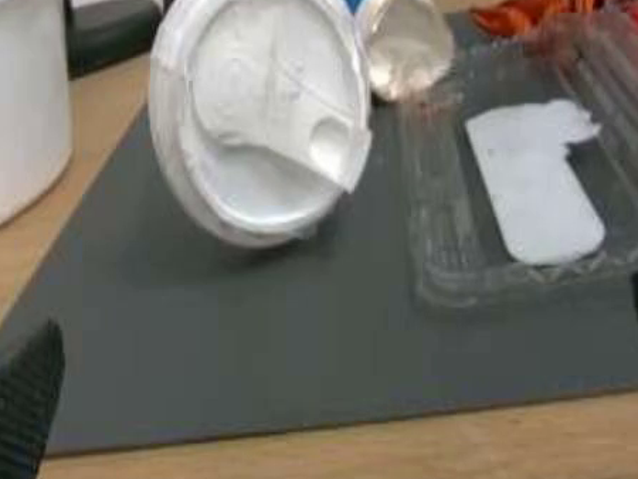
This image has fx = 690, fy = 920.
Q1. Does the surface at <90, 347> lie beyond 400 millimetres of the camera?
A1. No.

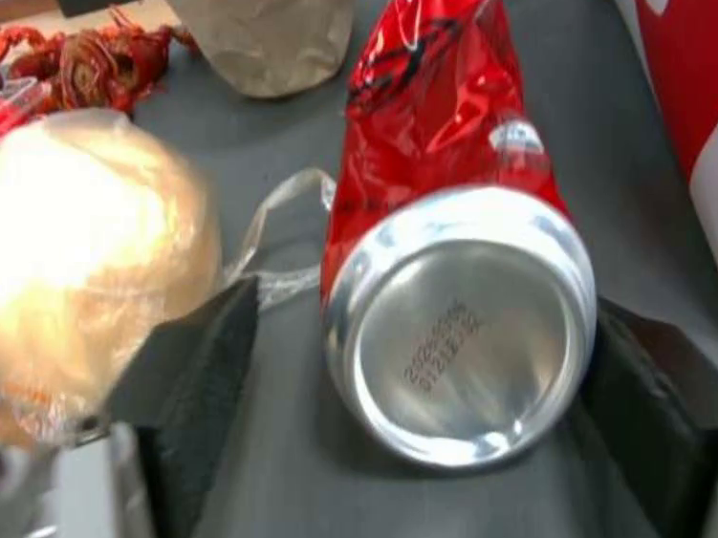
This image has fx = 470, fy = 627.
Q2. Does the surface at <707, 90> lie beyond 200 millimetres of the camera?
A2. No.

